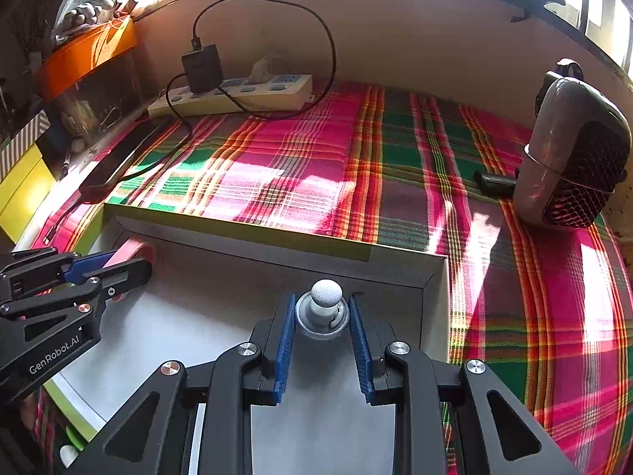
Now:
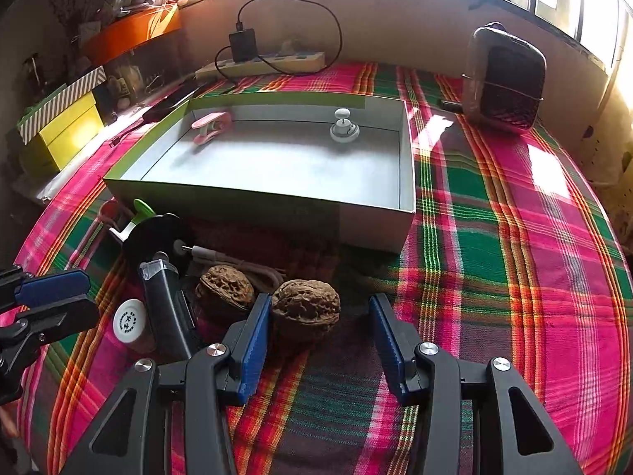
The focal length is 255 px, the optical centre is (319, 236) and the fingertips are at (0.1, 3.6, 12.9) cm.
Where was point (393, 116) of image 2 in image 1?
[416, 272]
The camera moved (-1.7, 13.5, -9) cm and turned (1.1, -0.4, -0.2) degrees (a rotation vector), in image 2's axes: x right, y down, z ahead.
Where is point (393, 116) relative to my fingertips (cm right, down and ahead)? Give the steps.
Match in image 1: (416, 272)
Lens distortion: too large to triangulate
Estimated depth ≈ 21.5 cm
Right of the camera ≈ 7.0 cm
Down from the camera ≈ -11.3 cm
Offset = (right, down, depth) - fingertips = (7.0, -11.3, 21.5) - (0.1, 3.6, 12.9) = (6.9, -14.9, 8.6) cm
Would closing now pinch that exact spot? no
